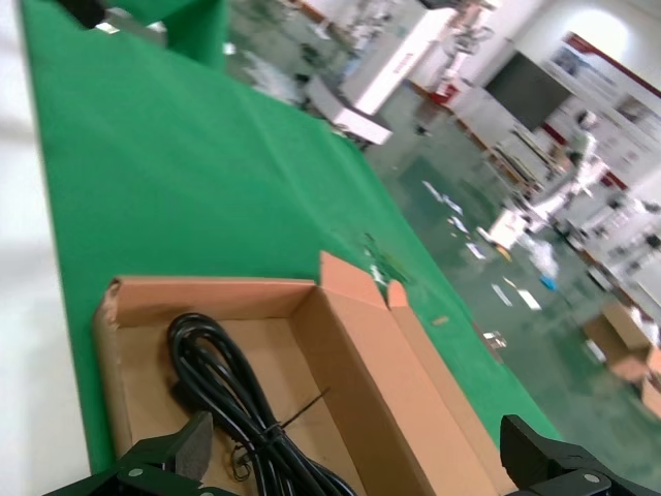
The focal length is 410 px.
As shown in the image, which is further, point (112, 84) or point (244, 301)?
point (112, 84)

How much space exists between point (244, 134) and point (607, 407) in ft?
11.45

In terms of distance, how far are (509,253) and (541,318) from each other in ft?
2.94

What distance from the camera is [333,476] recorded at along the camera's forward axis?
0.26 metres

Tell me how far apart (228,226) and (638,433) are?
12.387 ft

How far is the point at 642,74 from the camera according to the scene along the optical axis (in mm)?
5094

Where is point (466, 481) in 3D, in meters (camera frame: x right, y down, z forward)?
(0.124, 0.213, 0.371)

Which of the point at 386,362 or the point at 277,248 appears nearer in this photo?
the point at 386,362

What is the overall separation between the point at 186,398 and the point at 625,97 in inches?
262.74

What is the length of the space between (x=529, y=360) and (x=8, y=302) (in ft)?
9.92

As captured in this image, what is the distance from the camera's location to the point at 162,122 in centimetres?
47.8

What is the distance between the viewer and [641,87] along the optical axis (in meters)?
5.14

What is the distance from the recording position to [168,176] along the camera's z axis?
1.387 feet

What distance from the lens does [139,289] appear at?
25.7cm

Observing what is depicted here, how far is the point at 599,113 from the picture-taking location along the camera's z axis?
538.6 centimetres

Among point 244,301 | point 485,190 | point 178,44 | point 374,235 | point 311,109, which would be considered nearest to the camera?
point 244,301

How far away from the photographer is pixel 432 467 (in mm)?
319

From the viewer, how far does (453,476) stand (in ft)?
1.15

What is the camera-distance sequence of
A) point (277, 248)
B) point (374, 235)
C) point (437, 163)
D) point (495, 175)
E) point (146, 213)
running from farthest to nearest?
point (495, 175), point (437, 163), point (374, 235), point (277, 248), point (146, 213)

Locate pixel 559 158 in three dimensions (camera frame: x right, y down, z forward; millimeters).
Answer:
(2974, -1210, 5271)

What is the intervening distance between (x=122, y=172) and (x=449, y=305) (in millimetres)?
500

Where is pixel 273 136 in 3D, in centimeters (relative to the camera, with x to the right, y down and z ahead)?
(-9.6, -18.3, 65.1)
